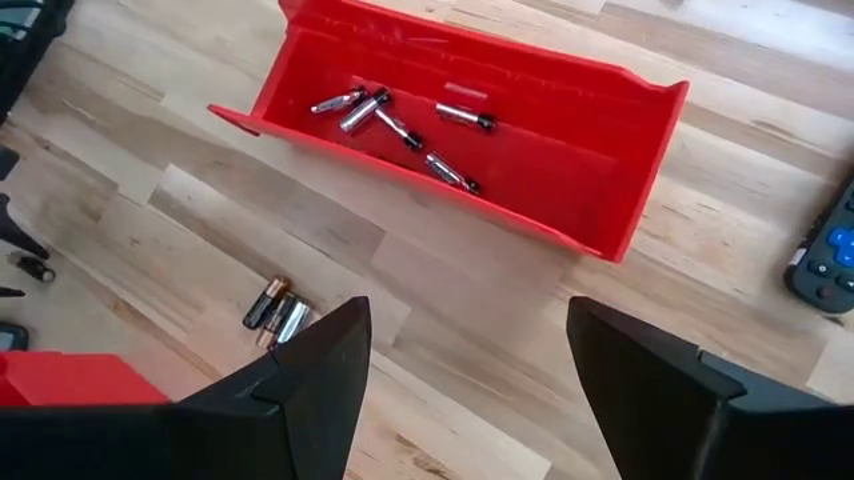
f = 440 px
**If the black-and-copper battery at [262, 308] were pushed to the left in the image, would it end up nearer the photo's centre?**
no

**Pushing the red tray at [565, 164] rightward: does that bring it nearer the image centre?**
no

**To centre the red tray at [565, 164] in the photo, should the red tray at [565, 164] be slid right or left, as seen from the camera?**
left

